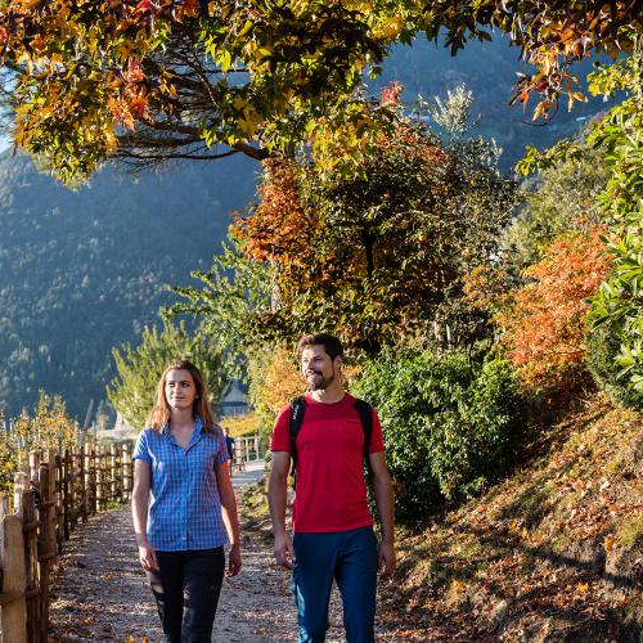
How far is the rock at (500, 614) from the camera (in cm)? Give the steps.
Edges: (506, 599), (492, 626)
True size: about 21.9 cm
Size in pixels = sqrt((506 - 492)^2 + (626 - 599)^2) = 30 px
Focal length: about 820 px
Depth = focal length * true size / size in pixels = 820 * 21.9 / 30 = 598.6 cm
